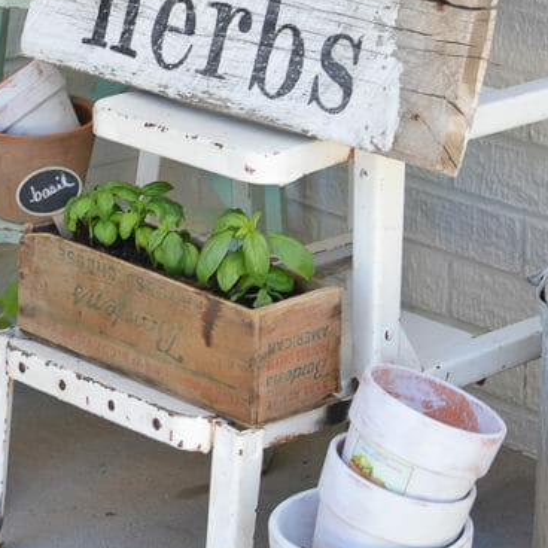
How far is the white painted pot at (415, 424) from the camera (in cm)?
200.2
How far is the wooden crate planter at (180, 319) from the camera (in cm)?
216.2
